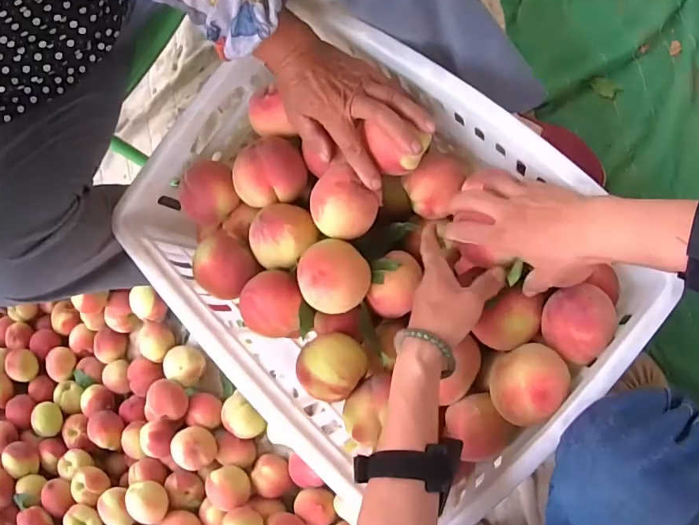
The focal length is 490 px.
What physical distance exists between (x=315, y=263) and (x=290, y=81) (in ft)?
0.596

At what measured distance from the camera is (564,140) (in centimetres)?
65.2

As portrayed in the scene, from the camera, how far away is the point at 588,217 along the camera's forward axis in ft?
1.039

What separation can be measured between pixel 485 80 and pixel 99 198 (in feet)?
1.501

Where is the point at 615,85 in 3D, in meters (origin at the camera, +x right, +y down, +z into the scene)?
(0.429, -0.278, 0.654)

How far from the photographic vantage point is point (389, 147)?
46.0 centimetres

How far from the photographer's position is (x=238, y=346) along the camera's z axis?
1.550ft

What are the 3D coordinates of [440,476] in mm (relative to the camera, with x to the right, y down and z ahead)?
(68, 156, 328)

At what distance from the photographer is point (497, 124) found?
1.369 feet

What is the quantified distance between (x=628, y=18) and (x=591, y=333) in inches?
23.46

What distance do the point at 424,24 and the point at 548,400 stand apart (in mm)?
358

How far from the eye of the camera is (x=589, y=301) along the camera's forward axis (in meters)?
0.402

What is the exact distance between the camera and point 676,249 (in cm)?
25.8

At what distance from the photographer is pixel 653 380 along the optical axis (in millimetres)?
575

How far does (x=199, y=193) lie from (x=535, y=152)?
1.194 ft

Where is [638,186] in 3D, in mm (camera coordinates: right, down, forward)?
(436, -113, 631)

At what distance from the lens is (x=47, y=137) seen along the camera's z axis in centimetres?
44.5
